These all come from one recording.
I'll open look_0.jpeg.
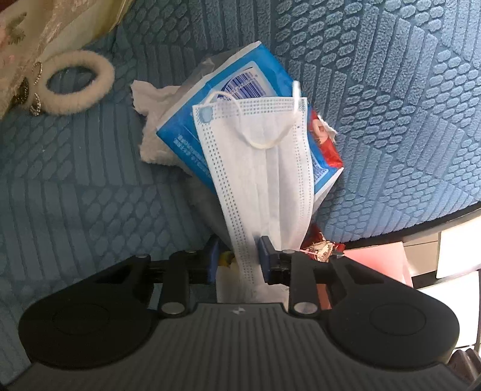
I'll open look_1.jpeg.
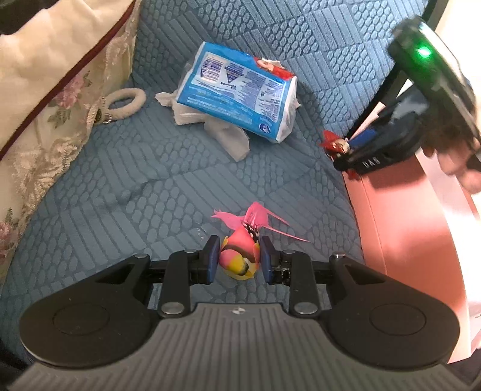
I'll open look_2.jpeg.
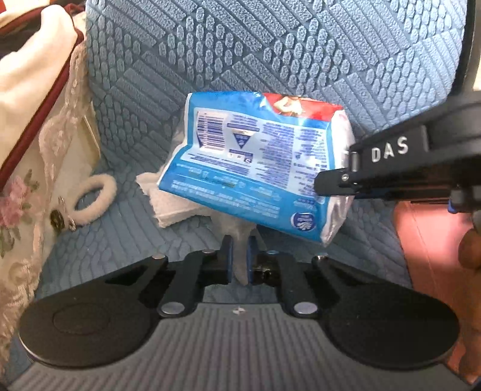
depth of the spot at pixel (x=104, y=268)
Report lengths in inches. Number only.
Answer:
6.3
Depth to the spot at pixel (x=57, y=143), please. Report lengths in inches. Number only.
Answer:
7.0
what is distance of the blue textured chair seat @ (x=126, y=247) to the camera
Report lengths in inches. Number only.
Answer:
7.1
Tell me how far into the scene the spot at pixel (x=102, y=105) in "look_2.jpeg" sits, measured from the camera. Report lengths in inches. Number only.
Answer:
8.7
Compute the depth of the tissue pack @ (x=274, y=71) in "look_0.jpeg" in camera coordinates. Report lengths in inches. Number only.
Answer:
5.8
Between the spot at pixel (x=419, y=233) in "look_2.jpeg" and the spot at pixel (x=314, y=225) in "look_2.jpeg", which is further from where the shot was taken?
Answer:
spot at pixel (x=419, y=233) in "look_2.jpeg"
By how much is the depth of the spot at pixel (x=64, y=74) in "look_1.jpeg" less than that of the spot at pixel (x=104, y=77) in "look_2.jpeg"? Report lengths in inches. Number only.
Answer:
2.8
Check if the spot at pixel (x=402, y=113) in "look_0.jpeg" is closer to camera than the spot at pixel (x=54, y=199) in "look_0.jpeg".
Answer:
No.
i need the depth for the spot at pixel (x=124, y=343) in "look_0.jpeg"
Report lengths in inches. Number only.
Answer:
1.6
